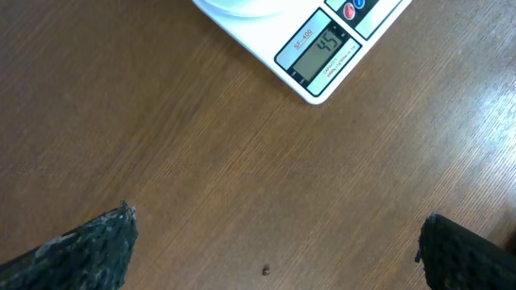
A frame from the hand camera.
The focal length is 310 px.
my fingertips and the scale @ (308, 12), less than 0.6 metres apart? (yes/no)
yes
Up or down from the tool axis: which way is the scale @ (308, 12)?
up
